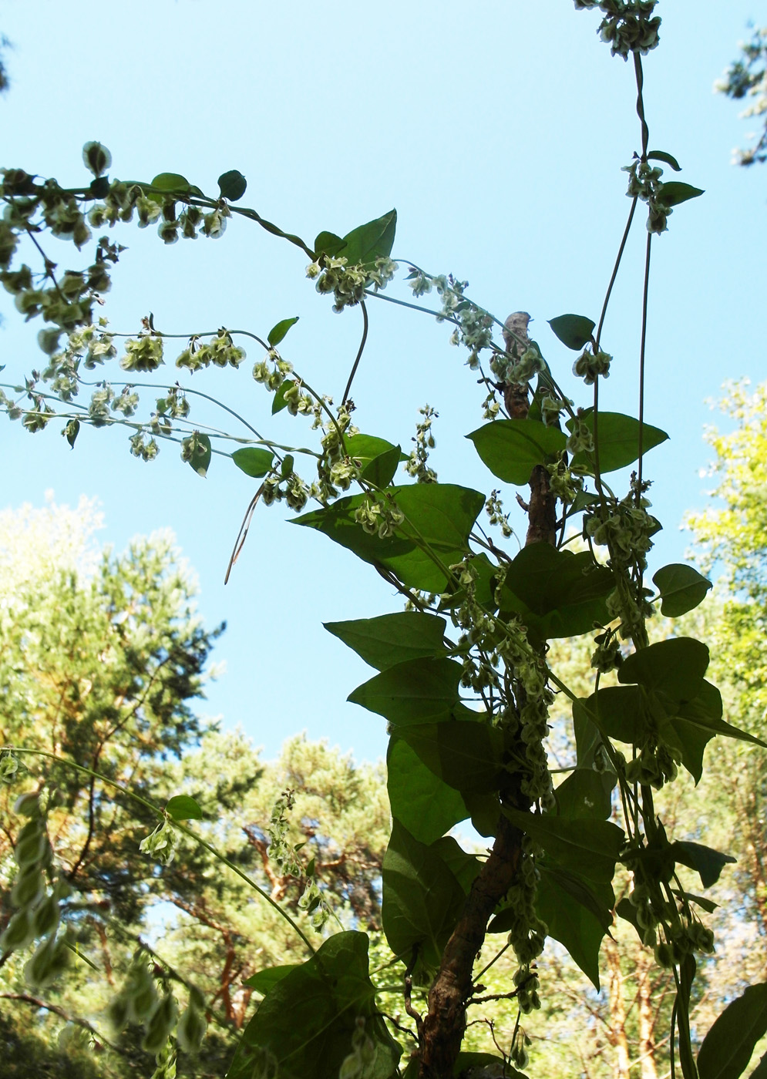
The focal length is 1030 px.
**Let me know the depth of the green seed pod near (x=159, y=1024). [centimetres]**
19 centimeters

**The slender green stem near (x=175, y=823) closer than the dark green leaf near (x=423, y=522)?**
yep

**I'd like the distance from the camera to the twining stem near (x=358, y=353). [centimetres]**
36 centimeters

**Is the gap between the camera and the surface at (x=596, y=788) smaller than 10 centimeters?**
nope

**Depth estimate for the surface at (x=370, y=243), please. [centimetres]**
34 centimeters

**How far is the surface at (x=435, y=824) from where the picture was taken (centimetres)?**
33 centimeters

